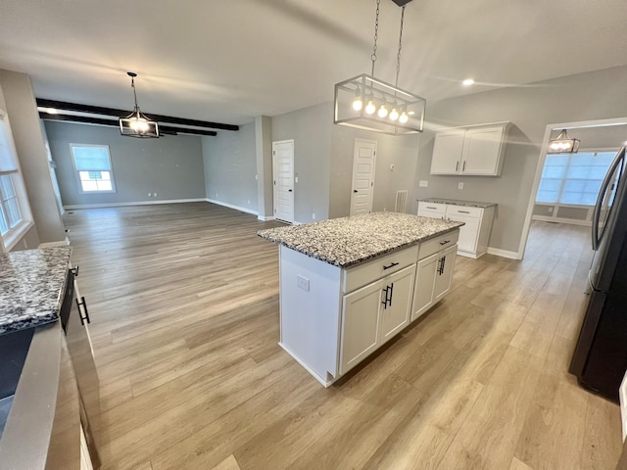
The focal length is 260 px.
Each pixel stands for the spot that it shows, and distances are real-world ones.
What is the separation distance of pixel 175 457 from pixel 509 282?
153 inches

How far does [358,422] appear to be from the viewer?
149cm

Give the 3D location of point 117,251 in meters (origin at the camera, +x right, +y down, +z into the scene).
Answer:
(-3.27, 0.27, 4.29)

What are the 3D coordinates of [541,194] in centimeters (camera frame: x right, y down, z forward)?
(698, -125, 788)

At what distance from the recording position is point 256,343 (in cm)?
213

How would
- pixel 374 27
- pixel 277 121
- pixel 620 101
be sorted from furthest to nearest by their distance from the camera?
pixel 277 121 → pixel 620 101 → pixel 374 27

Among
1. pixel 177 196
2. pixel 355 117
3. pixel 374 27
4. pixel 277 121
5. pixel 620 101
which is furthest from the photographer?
pixel 177 196

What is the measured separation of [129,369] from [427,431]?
200 centimetres

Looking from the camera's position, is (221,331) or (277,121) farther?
(277,121)

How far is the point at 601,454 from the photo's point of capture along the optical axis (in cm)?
134

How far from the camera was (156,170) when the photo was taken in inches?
370

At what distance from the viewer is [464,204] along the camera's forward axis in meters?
4.23

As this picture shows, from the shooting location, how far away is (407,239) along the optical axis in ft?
6.21

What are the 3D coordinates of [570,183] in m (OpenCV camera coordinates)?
(7.38, -1.48, 7.38)

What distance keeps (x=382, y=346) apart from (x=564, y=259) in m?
4.23

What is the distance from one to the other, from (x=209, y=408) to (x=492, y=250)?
483 centimetres

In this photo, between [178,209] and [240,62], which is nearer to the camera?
[240,62]

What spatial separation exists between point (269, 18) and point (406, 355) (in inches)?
124

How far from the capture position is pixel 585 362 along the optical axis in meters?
1.74

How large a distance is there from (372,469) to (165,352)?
165 cm

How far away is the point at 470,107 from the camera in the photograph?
441 cm

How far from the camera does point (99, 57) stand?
10.4 feet

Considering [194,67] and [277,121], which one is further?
[277,121]
